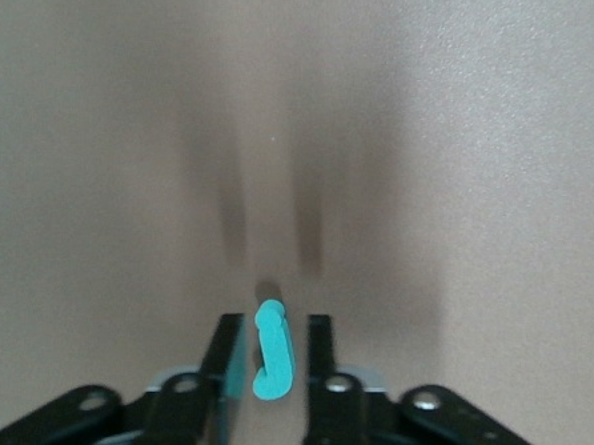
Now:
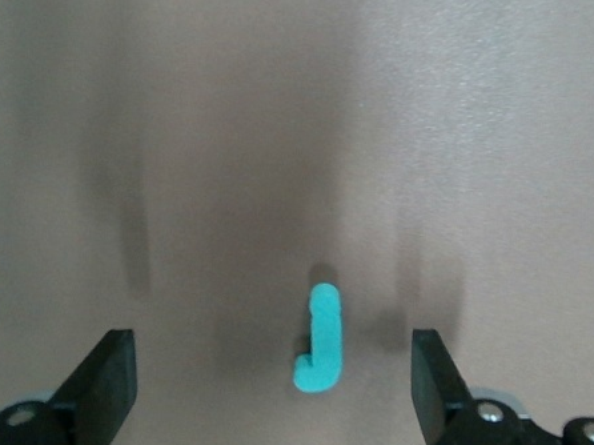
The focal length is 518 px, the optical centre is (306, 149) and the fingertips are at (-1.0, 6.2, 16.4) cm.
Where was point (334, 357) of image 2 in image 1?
[285, 364]
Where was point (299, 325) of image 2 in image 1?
[254, 340]
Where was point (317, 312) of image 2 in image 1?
[264, 327]
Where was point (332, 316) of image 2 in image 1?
[277, 328]
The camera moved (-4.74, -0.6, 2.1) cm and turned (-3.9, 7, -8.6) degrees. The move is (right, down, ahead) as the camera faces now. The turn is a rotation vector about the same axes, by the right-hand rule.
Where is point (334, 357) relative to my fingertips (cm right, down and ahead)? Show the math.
In image 1: (285, 364)
Lens distortion: small
With the camera's turn undone = (285, 364) rotated by (3.9, -7, 8.6) degrees = (193, 317)
Parallax in x = 193 − 334 = -141 px
Pixels from centre = 193 − 306 = -113 px
Depth = (focal length × move right − pixels from centre × move ahead) ÷ parallax = (518 × (-4.74) − (-113) × 2.1) ÷ (-141) = (-2455.32 − (-237.3)) ÷ (-141) = -2218.02 ÷ (-141) = 15.7 cm
Right of the camera = (x − centre x) × depth ÷ focal length = (334 − 306) × 15.7 ÷ 518 = 0.8 cm
Down from the camera = (y − centre y) × depth ÷ focal length = (357 − 149) × 15.7 ÷ 518 = 6.3 cm
Offset = (right, down, depth) − fingertips = (0.8, 6.3, 15.7) − (-1.0, 6.2, 16.4) = (1.8, 0.1, -0.7) cm
Between the fingers? yes
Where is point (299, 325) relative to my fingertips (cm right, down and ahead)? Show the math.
In image 1: (254, 340)
Lens distortion: small
With the camera's turn undone = (254, 340) rotated by (3.9, -7, 8.6) degrees = (165, 290)
Parallax in x = 165 − 299 = -134 px
Pixels from centre = 165 − 306 = -141 px
Depth = (focal length × move right − pixels from centre × move ahead) ÷ parallax = (518 × (-4.74) − (-141) × 2.1) ÷ (-134) = (-2455.32 − (-296.1)) ÷ (-134) = -2159.22 ÷ (-134) = 16.1 cm
Right of the camera = (x − centre x) × depth ÷ focal length = (299 − 306) × 16.1 ÷ 518 = -0.2 cm
Down from the camera = (y − centre y) × depth ÷ focal length = (325 − 149) × 16.1 ÷ 518 = 5.5 cm
Offset = (right, down, depth) − fingertips = (-0.2, 5.5, 16.1) − (-1.0, 6.2, 16.4) = (0.8, -0.7, -0.3) cm
Between the fingers? yes
